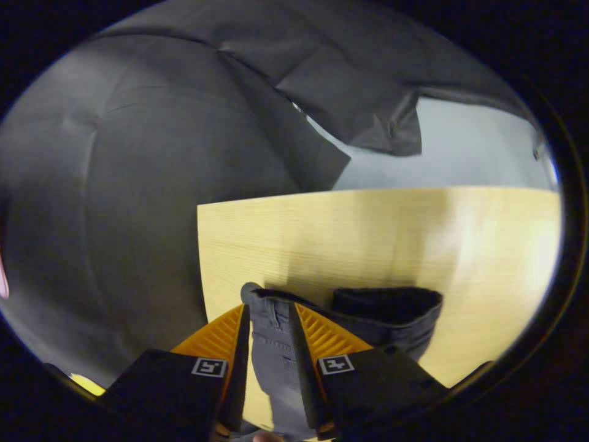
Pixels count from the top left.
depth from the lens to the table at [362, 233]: 15.4 cm.
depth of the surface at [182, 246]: 24.7 cm.
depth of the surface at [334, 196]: 16.6 cm.
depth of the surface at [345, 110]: 55.4 cm.
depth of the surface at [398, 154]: 70.4 cm.
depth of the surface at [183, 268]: 24.5 cm.
